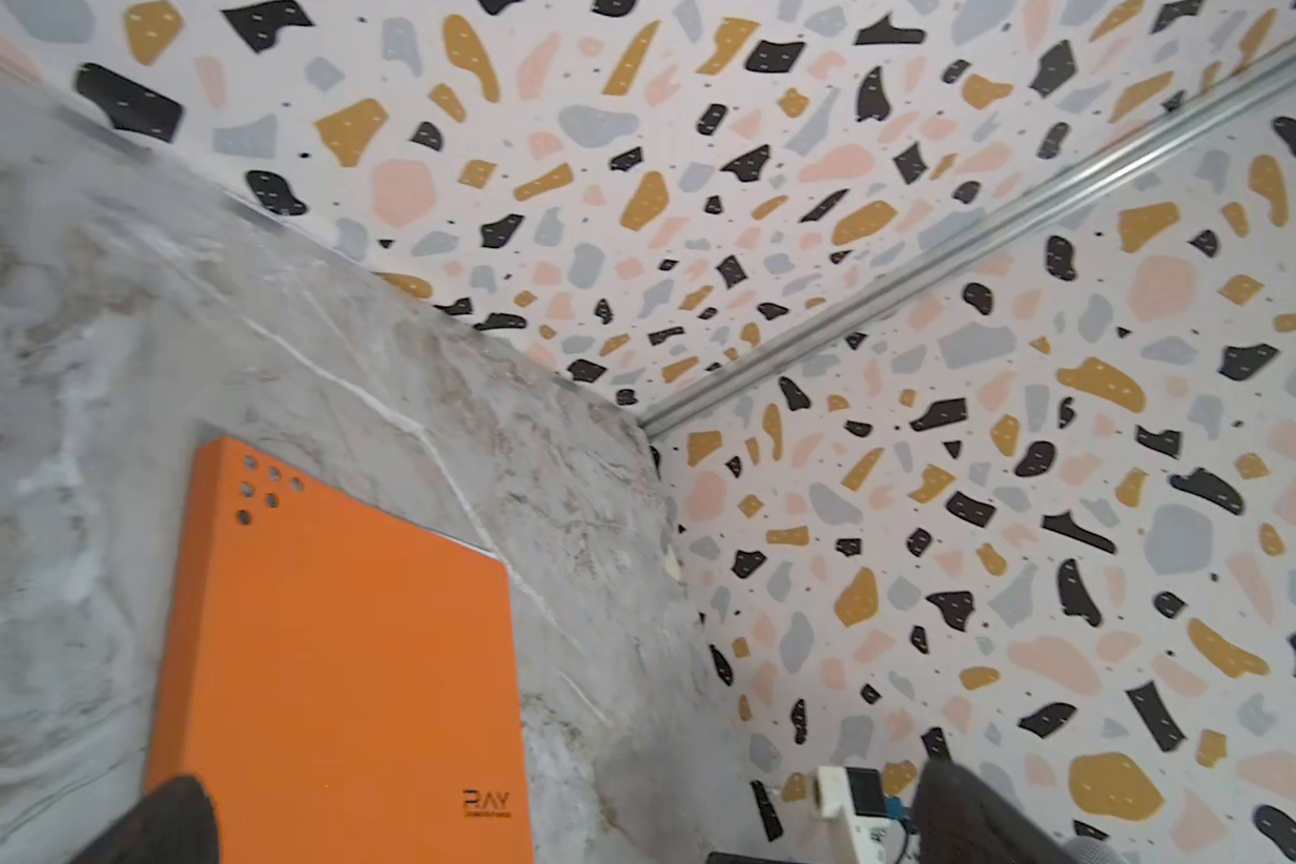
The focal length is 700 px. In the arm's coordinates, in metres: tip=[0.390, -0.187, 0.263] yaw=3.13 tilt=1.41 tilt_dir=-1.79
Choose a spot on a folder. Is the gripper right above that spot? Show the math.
Folder: pixel (337, 711)
Where the gripper would land: below the picture
Offset right in the picture ≈ 0.117 m
Offset up in the picture ≈ 0.138 m
Picture right, in the arm's axes = (cos(yaw), sin(yaw)) = (cos(3.13), sin(3.13)) = (-1.000, 0.012)
Picture up, in the arm's axes = (-sin(yaw), cos(yaw)) = (-0.012, -1.000)
Move = offset right × picture right + offset up × picture up = 0.117 × (-1.000, 0.012) + 0.138 × (-0.012, -1.000) = (-0.119, -0.137) m
Goal = tip + move = (0.390, -0.187) + (-0.119, -0.137) = (0.271, -0.324) m
Distance to move = √((-0.119)² + (-0.137)²) = 0.181 m
Lined up (within 0.02 m)? 0.181 ≥ 0.02, so no
